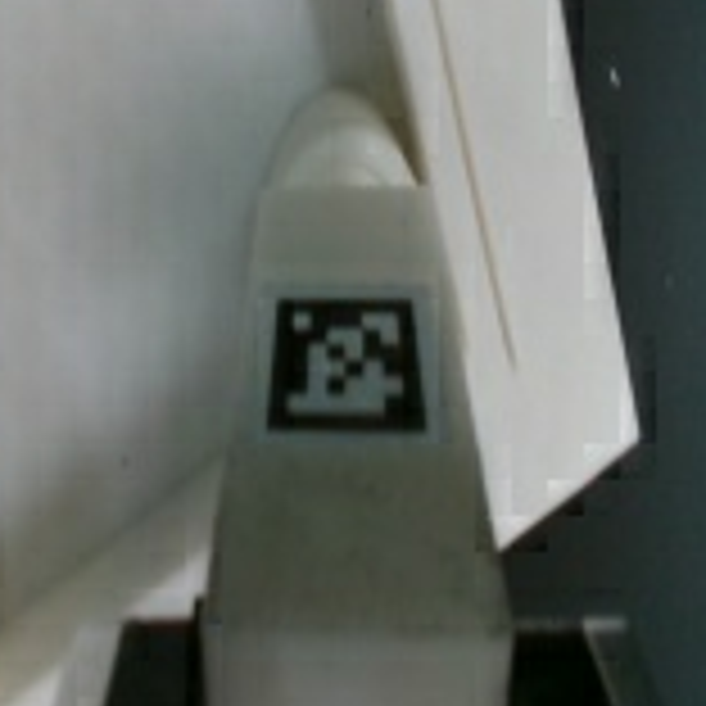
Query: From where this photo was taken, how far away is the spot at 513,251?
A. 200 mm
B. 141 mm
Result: B
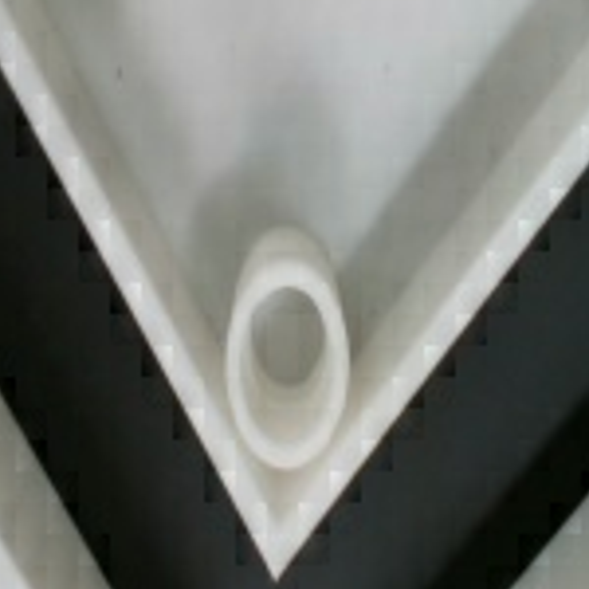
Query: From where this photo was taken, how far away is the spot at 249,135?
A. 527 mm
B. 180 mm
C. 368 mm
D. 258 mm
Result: B
